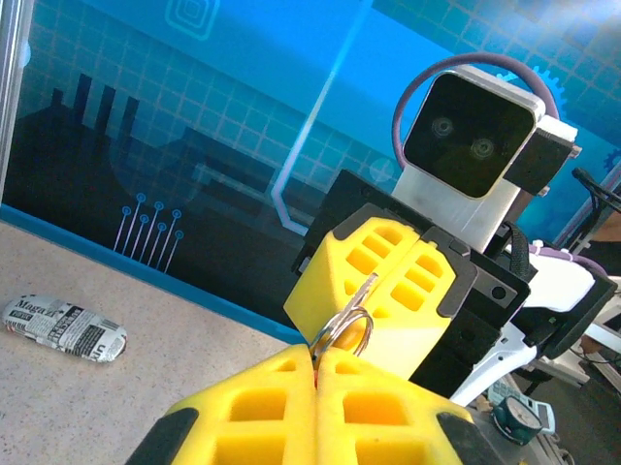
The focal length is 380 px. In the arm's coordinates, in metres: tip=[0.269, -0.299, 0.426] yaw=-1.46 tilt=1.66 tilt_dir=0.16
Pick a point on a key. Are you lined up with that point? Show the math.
Key: pixel (363, 290)
Going straight down, the gripper lands at: (315, 370)
Offset right in the picture ~ 0.009 m
Offset up in the picture ~ 0.025 m
Picture right, in the arm's axes = (cos(yaw), sin(yaw)) = (cos(-1.46), sin(-1.46)) = (0.111, -0.994)
Picture up, in the arm's axes = (-sin(yaw), cos(yaw)) = (0.994, 0.111)
Move = offset right * picture right + offset up * picture up = 0.009 * (0.111, -0.994) + 0.025 * (0.994, 0.111) = (0.026, -0.006) m
New position = tip + move = (0.269, -0.299) + (0.026, -0.006) = (0.295, -0.305) m
Length of the move = sqrt(0.026**2 + (-0.006)**2) = 0.027 m
Lined up (within 0.02 m)? 0.027 >= 0.02, so no
